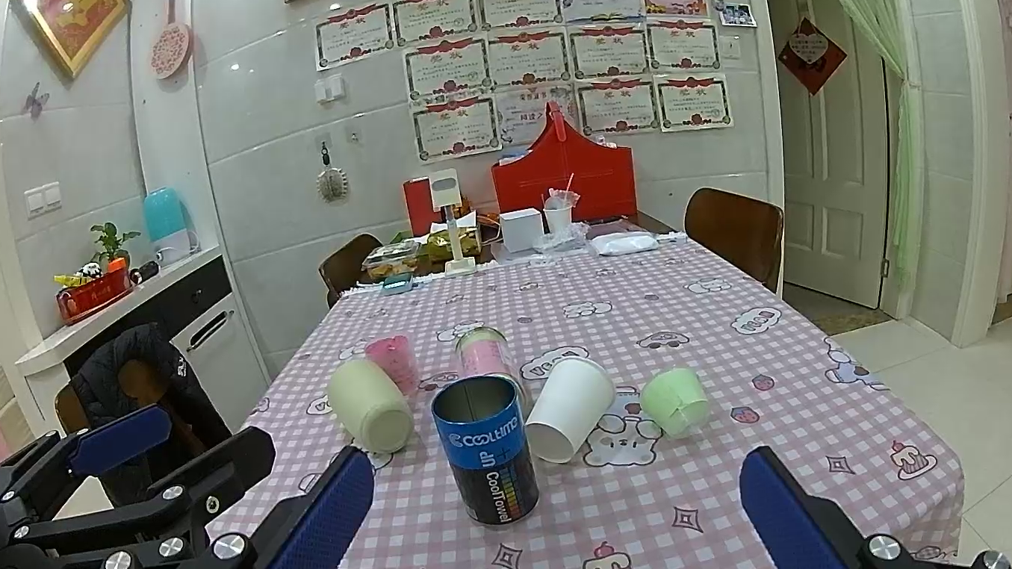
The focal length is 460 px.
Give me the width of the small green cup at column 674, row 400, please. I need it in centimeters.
roughly 5.6 cm

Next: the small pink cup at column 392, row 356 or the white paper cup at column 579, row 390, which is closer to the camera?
The white paper cup is closer.

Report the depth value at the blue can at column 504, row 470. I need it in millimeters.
Somewhere near 333 mm.

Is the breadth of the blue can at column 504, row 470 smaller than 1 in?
no

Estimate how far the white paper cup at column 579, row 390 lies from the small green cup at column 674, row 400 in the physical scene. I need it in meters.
Somewhere around 0.090 m.

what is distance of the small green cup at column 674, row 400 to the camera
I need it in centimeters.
41.0 cm from the camera.

